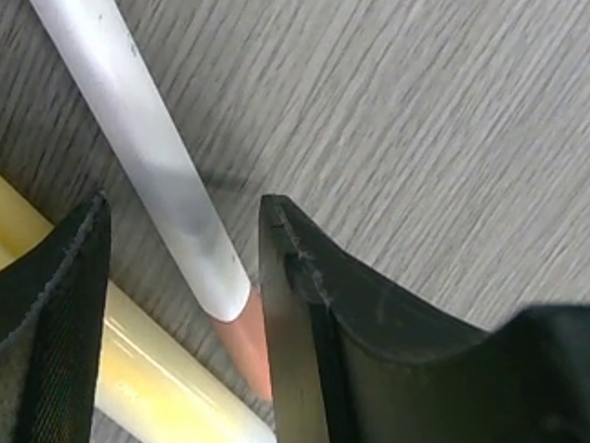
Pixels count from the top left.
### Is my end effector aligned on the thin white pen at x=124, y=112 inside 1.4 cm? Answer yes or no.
No.

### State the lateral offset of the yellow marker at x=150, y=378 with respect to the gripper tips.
0.9 cm to the left.

